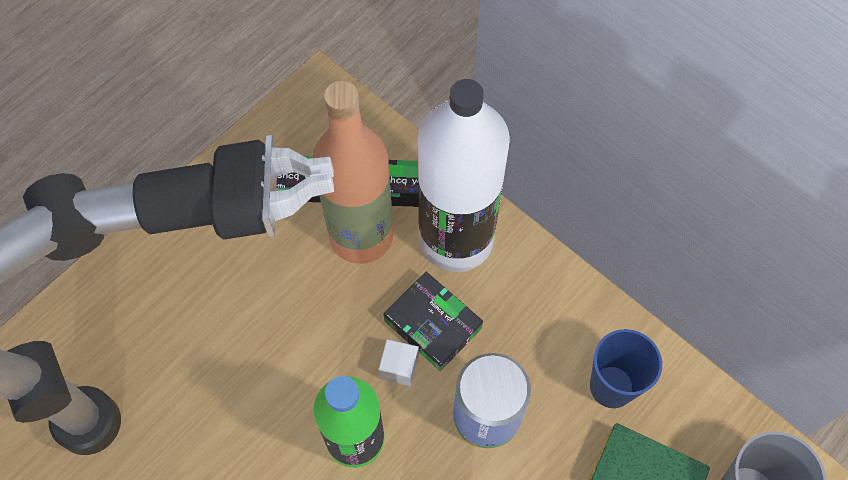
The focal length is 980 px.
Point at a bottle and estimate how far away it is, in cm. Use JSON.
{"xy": [350, 421], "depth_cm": 90.2}
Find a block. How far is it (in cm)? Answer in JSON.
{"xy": [398, 362], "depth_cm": 104.8}
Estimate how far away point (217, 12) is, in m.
2.294
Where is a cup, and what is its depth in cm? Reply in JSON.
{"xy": [624, 367], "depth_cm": 106.9}
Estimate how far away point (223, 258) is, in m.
1.136
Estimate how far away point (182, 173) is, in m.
0.825
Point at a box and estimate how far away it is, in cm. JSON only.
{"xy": [433, 320], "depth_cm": 107.5}
